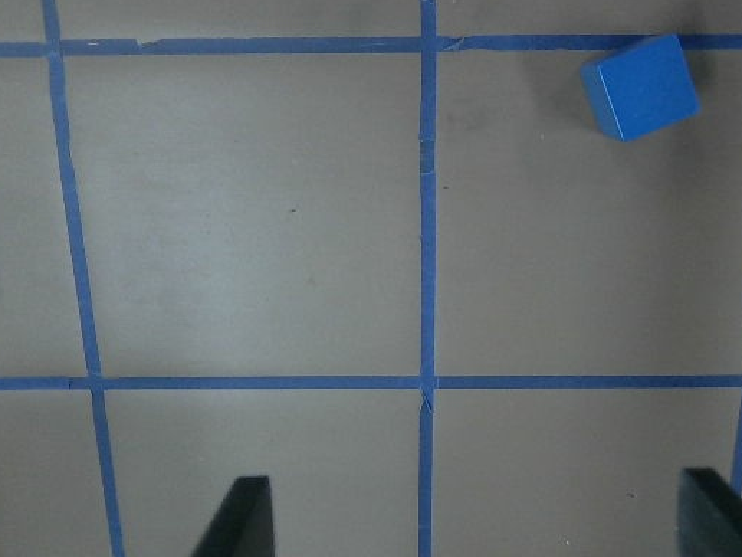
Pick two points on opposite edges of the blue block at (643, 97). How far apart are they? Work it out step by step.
Physical span: about 5.1 cm
Edges: (625, 48), (656, 129)
Span in the image = sqrt((656 - 625)^2 + (129 - 48)^2) = 87 px
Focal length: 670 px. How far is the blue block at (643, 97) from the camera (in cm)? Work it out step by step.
Distance from the camera = focal length * physical span / span in the image = 670 * 5.1 / 87 = 39.3 cm
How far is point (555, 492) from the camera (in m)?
0.519
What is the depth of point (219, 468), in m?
0.516
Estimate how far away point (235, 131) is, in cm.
45.2
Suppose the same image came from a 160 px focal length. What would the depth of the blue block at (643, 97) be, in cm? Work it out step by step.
Distance from the camera = focal length * physical span / span in the image = 160 * 5.1 / 87 = 9.4 cm
